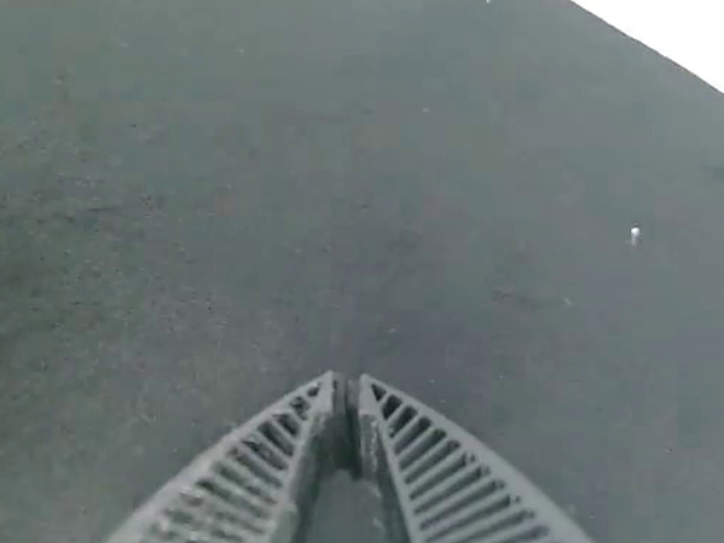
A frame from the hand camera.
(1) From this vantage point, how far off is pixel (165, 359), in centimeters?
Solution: 19.9 cm
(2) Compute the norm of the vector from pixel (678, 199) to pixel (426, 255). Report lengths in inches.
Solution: 4.3 in
